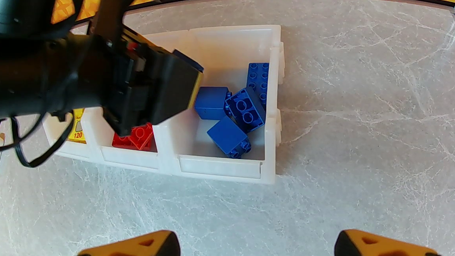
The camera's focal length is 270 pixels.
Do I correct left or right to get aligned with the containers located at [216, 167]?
left

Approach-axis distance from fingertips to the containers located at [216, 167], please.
0.159 meters

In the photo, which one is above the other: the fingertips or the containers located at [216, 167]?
the containers located at [216, 167]

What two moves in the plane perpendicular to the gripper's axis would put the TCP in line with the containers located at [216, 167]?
left by 0.038 meters, down by 0.101 meters

